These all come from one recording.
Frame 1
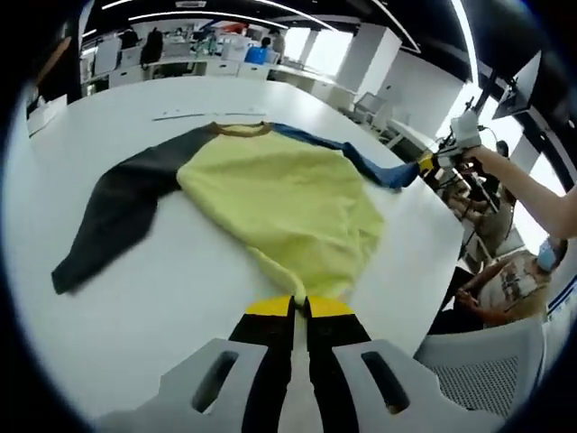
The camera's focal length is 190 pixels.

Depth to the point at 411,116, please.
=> 3550 millimeters.
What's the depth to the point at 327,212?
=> 230 millimeters.
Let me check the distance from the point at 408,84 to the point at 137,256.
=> 5331 millimeters.
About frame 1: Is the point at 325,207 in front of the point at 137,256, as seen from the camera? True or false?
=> False.
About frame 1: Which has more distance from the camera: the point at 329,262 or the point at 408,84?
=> The point at 408,84.
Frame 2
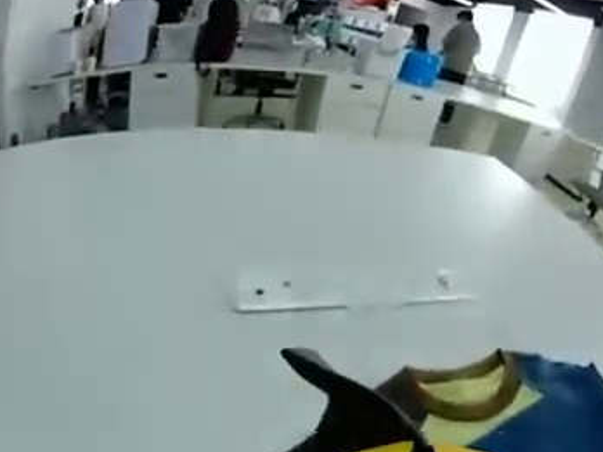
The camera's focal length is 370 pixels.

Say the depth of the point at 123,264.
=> 420 millimeters.
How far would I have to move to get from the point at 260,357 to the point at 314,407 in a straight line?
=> 70 millimeters.
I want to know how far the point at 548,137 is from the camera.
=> 2476 millimeters.
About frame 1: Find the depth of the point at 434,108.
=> 3068 millimeters.
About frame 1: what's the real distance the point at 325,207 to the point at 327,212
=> 12 millimeters.
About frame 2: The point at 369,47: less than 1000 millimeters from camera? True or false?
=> False.
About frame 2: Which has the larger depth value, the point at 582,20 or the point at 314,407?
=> The point at 582,20.
